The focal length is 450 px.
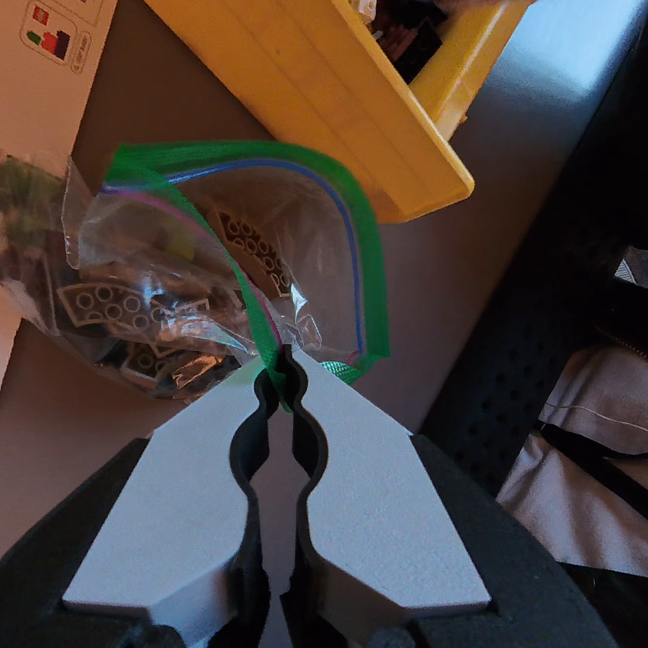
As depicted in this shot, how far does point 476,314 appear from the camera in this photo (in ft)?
1.14

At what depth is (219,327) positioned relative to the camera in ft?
0.55

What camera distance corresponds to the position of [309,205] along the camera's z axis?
17.1 centimetres

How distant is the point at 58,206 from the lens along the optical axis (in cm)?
17.9

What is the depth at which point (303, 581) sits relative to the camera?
0.913 feet

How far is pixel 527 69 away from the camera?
1.134ft

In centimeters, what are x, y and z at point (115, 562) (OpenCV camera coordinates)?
(-3.3, 3.7, 6.3)

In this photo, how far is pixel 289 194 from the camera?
0.561ft

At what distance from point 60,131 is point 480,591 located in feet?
0.71

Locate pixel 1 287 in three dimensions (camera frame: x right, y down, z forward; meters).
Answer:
(-0.130, -0.014, 0.175)

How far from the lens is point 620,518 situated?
0.30m

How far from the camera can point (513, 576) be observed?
0.214 feet

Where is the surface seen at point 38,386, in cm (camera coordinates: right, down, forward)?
(-12.8, 2.9, 18.9)
